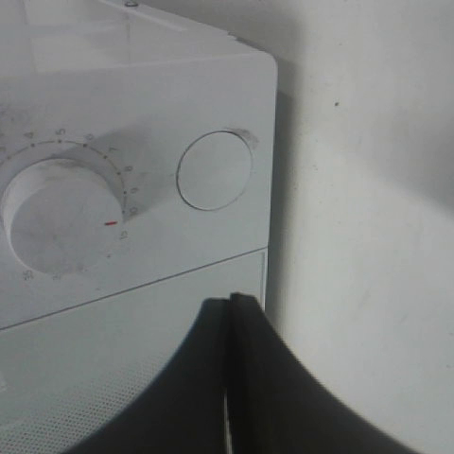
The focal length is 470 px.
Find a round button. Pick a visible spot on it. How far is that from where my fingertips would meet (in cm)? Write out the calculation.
Where the fingertips would meet: pixel (227, 331), depth ~ 12.0 cm
Round button: pixel (214, 169), depth ~ 19.2 cm
Ahead = object depth - fingertip depth = 19.2 - 12.0 = 7.2 cm
Right of the fingertips ~ -0.5 cm
Down from the fingertips ~ -4.7 cm
Total distance = sqrt(ahead**2 + right**2 + down**2) = sqrt(7.2**2 + (-0.5)**2 + (-4.7)**2) = 8.6 cm
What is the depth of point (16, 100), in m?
0.148
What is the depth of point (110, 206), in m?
0.159
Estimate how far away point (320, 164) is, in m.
0.204
